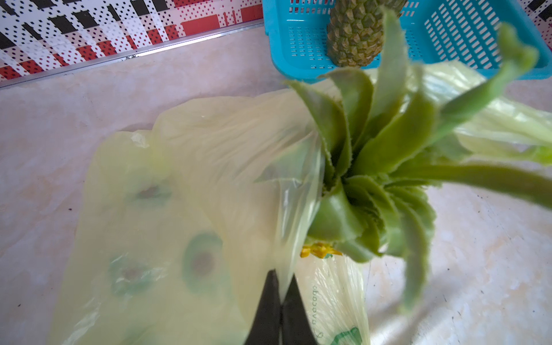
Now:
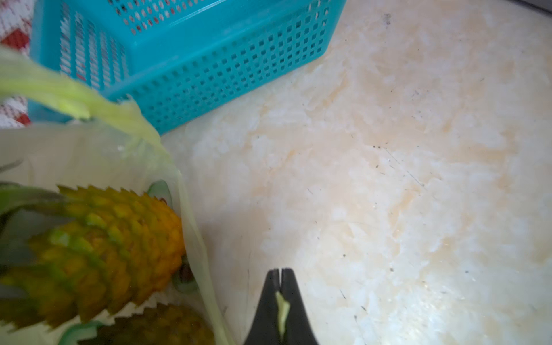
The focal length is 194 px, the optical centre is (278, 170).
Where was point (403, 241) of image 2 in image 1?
[492, 273]
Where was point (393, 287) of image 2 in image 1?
[482, 304]
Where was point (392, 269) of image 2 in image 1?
[482, 290]
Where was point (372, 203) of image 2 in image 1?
[473, 237]
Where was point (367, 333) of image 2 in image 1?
[461, 331]
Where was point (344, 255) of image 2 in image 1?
[449, 268]
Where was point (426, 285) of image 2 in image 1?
[505, 310]
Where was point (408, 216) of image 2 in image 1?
[497, 256]
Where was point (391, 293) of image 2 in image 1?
[480, 307]
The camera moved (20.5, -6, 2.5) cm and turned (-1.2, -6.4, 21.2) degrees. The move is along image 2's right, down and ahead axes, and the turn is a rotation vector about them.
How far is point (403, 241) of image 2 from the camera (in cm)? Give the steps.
Match in image 1: (492, 273)
Lens distortion: small, but non-square pixels can throw off triangulation
Depth by eye: about 19.3 cm
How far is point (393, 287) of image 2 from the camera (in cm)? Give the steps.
Match in image 1: (482, 304)
Lens distortion: small, but non-square pixels can throw off triangulation
Depth by eye: about 18.3 cm
